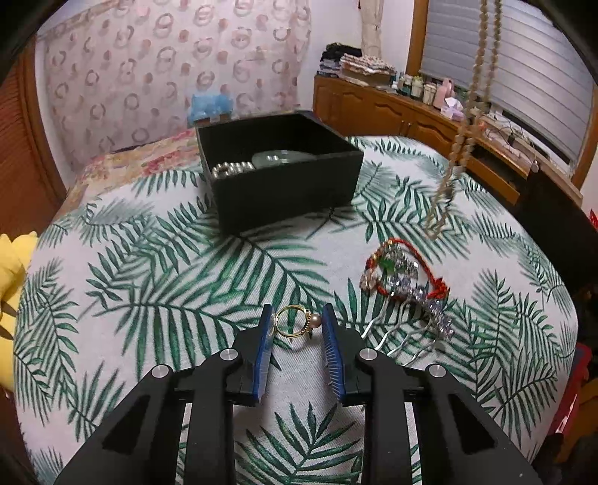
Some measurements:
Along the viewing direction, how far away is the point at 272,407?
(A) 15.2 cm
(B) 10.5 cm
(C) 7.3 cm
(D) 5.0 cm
B
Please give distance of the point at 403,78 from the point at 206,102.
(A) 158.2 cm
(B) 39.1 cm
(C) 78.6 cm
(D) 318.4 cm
A
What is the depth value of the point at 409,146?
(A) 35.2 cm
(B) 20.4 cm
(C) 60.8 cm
A
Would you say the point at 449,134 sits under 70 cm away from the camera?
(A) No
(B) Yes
A
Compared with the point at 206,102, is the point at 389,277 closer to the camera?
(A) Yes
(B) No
A
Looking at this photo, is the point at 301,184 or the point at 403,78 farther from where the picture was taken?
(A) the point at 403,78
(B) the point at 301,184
A
